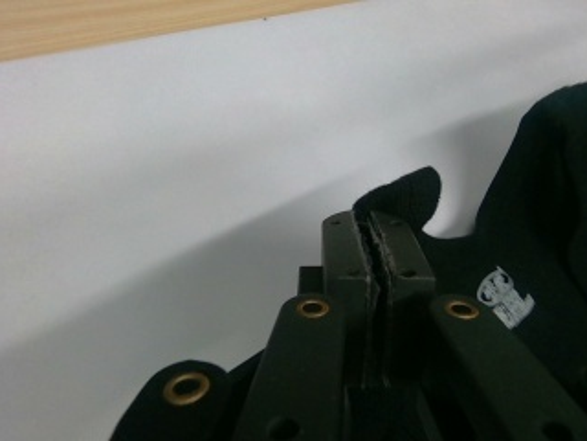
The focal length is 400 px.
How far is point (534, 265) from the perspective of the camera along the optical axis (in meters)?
0.193

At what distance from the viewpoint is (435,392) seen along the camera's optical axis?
0.068 meters

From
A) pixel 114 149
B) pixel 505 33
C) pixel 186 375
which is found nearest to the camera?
pixel 186 375

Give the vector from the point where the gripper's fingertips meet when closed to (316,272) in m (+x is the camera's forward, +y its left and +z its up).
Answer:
(-0.016, 0.013, -0.005)

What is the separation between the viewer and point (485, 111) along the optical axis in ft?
0.826

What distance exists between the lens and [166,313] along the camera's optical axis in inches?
5.63

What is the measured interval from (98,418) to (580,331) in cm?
20.9

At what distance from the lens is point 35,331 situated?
0.430ft

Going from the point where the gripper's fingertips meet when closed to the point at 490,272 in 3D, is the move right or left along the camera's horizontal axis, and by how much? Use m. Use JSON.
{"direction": "right", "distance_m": 0.075}

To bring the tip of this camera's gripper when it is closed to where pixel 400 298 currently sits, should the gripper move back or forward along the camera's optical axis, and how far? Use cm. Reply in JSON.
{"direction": "back", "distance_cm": 3.4}

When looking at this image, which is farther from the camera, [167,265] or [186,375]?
[167,265]

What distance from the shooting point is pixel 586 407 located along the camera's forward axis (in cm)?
5.2

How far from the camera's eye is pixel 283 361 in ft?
0.198

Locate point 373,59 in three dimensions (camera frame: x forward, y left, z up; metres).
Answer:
(0.245, -0.050, 0.101)

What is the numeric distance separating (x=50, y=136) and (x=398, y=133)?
0.540 feet

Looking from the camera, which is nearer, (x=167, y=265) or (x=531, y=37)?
(x=167, y=265)

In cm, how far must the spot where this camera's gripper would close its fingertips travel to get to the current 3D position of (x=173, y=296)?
7.3

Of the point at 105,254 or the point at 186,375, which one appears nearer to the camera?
the point at 186,375

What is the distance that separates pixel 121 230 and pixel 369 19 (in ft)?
0.700

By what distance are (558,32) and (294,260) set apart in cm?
35.3

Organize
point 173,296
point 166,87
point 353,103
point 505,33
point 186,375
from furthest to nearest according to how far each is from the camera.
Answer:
point 505,33
point 353,103
point 166,87
point 173,296
point 186,375

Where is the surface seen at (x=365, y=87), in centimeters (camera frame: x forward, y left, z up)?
(23.1, -4.3, 7.8)

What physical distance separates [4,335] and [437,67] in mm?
267

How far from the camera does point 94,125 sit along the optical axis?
172 millimetres

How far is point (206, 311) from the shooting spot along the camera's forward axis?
0.147 m

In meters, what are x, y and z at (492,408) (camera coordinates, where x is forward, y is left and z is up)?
(0.049, -0.025, -0.024)

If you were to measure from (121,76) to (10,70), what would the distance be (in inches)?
1.63
